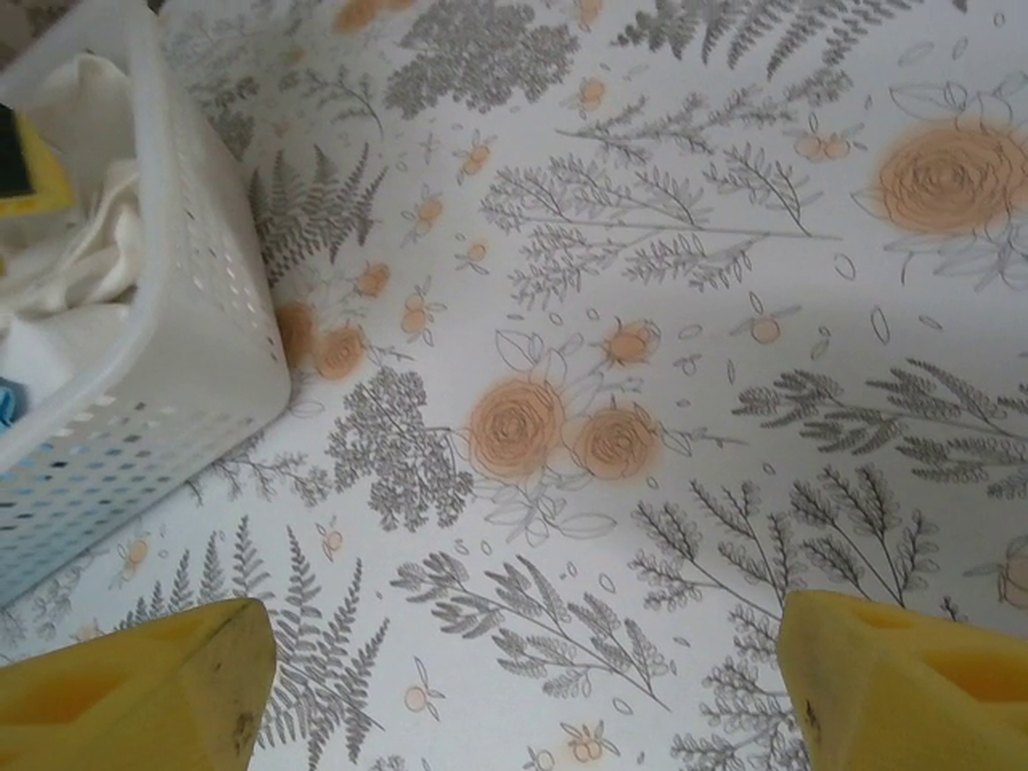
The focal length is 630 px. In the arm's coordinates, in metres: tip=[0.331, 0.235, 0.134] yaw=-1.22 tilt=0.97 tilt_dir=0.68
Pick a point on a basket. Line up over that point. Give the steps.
Basket: pixel (179, 362)
Going straight down, the gripper lands at: (689, 654)
Error right in the picture ≈ -0.152 m
Error up in the picture ≈ 0.098 m
Picture right, in the arm's axes = (cos(yaw), sin(yaw)) = (cos(-1.22), sin(-1.22)) = (0.344, -0.939)
Picture up, in the arm's axes = (-sin(yaw), cos(yaw)) = (0.939, 0.344)
Move = error right × picture right + error up × picture up = -0.152 × (0.344, -0.939) + 0.098 × (0.939, 0.344) = (0.040, 0.176) m
New position = tip + move = (0.331, 0.235) + (0.040, 0.176) = (0.371, 0.411) m
Length of the move = √(0.040² + 0.176²) = 0.180 m
Lined up before moving (within 0.02 m)? 0.180 ≥ 0.02, so no
